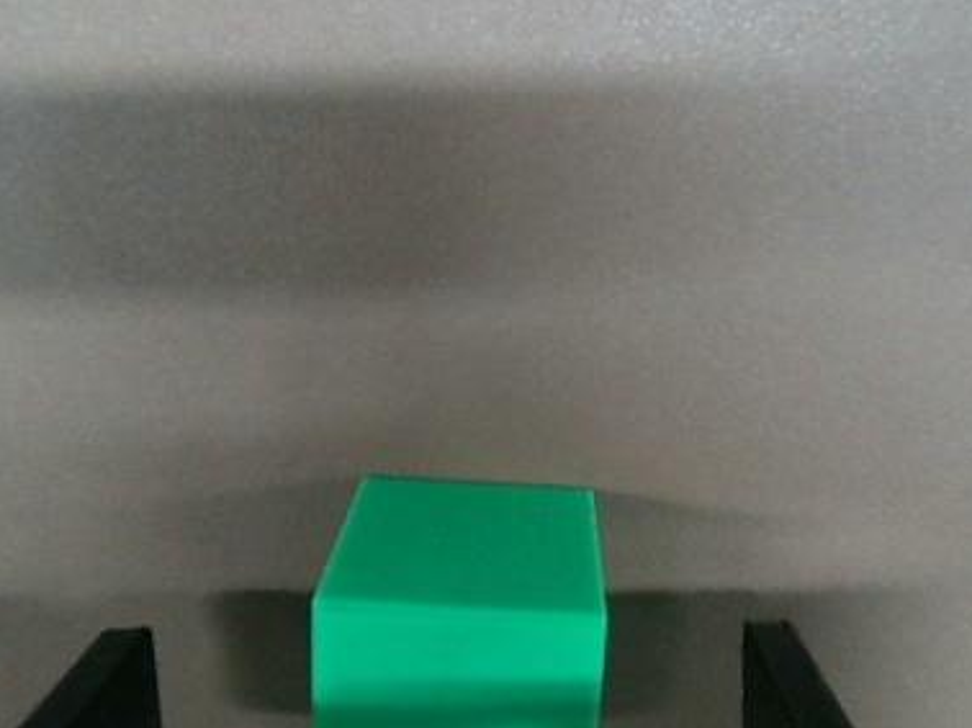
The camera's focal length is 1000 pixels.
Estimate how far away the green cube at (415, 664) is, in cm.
12.1
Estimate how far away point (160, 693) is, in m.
0.158
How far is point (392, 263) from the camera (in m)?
0.140
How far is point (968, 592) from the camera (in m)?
0.149
